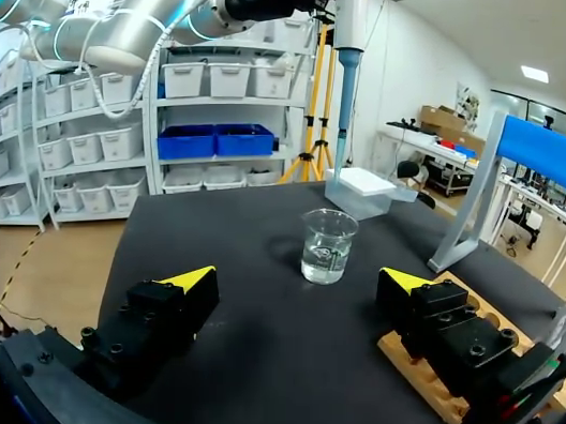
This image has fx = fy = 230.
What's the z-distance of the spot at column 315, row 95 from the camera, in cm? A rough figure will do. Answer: 146
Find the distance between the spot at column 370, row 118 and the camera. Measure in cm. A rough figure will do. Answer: 242
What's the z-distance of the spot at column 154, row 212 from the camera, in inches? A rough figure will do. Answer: 16
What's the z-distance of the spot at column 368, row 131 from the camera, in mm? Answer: 2497
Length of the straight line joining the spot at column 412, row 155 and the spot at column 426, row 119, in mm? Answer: 585
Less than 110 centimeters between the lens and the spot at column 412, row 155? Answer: No.
